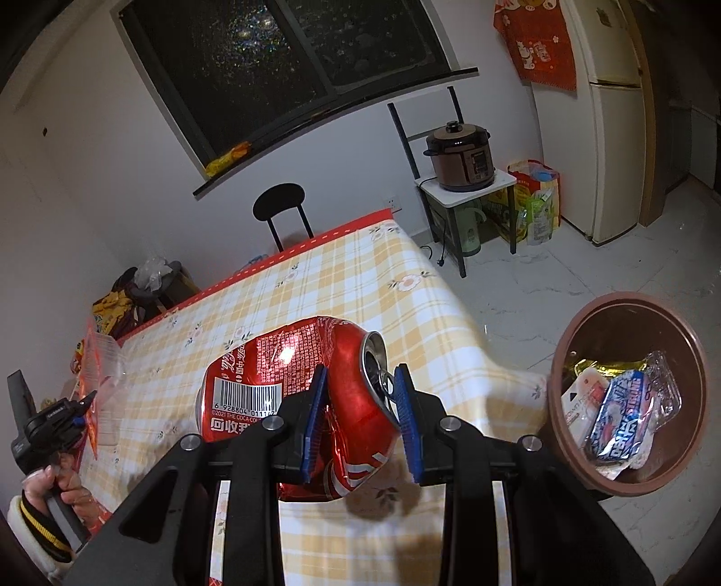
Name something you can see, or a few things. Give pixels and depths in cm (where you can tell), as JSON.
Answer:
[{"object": "rice cooker", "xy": [460, 156], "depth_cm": 93.8}, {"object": "brown trash bin", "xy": [586, 473]}, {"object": "crushed red cola can", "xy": [298, 383]}, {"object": "black chair", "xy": [279, 200], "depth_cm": 104.1}, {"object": "stool", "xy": [144, 289], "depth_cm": 114.5}, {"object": "fridge", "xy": [618, 117]}]

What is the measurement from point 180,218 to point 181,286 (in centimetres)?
39.2

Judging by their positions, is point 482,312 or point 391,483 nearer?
point 391,483

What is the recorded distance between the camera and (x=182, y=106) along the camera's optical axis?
3.095 ft

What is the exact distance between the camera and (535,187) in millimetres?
1172

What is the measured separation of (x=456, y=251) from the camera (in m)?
1.281

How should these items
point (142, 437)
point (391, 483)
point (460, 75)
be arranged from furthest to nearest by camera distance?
1. point (460, 75)
2. point (142, 437)
3. point (391, 483)

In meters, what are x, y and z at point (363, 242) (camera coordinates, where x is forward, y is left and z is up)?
(0.511, -0.009, 0.107)

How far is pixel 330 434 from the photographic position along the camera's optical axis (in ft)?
0.330

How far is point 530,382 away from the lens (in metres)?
0.240

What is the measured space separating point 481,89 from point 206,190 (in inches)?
60.59

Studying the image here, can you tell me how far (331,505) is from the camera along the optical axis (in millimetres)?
218

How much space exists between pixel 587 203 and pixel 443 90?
0.939 meters

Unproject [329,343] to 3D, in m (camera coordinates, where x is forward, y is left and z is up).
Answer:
(0.131, 0.014, -0.021)

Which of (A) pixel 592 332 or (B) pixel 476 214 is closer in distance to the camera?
(A) pixel 592 332

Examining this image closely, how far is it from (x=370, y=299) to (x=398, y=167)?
1.163m

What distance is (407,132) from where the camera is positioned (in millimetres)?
1193

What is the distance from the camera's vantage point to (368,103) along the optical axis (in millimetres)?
1077
